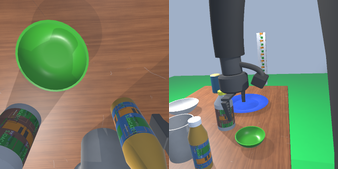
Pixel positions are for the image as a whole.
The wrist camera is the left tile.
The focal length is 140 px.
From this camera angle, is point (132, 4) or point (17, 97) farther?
point (17, 97)

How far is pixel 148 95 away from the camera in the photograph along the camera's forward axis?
0.246m

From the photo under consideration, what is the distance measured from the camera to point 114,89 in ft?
0.789

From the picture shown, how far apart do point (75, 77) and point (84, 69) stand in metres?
0.024

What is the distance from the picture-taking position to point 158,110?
0.260 meters

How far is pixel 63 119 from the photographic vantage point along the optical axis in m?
0.267

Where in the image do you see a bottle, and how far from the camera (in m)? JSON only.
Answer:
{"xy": [137, 137], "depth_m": 0.165}

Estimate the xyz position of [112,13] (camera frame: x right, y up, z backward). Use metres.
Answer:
(0.039, 0.098, -0.191)

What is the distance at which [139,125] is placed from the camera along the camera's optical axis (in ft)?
0.589

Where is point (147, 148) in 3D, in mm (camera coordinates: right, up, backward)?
(69, -71, -150)

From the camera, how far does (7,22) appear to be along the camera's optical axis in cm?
19.5

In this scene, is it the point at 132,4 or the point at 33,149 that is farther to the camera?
the point at 33,149

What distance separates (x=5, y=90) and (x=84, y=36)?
0.532ft

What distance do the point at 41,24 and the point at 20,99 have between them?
0.139 m

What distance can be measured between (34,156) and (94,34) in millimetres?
286

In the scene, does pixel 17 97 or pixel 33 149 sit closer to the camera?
pixel 17 97

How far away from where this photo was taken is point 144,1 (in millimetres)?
184

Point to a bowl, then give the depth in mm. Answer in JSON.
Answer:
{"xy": [51, 55], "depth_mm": 211}

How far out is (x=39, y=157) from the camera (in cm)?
31.0
